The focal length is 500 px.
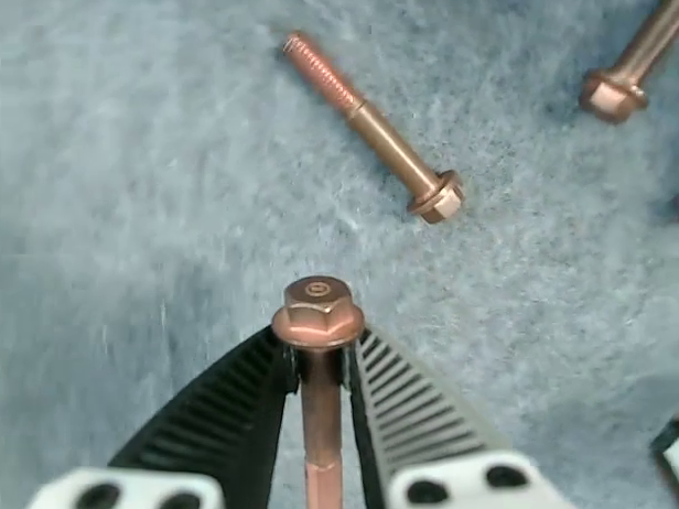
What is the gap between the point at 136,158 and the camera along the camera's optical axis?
167mm

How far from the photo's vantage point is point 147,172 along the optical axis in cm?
16.9

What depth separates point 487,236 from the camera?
0.18m

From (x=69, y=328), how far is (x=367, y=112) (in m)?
0.14

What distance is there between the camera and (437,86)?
157 mm

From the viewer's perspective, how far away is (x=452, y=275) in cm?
18.5

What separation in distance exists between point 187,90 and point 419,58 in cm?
7.3

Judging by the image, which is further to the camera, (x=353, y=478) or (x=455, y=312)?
(x=353, y=478)

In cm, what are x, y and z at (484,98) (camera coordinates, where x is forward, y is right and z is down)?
(15.9, 4.6, -5.0)

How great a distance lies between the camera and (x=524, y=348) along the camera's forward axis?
0.20 metres

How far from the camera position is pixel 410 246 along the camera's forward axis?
181 mm

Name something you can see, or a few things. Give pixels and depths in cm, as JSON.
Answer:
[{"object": "copper-coloured bolt", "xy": [320, 431], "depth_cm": 12.4}]

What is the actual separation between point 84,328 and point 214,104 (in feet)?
0.34

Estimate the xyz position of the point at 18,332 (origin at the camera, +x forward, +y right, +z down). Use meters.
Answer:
(0.197, -0.127, 0.031)

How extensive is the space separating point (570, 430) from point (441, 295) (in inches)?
3.52

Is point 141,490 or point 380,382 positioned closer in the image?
point 141,490

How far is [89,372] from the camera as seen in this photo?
0.20m

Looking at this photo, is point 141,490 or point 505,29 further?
point 505,29
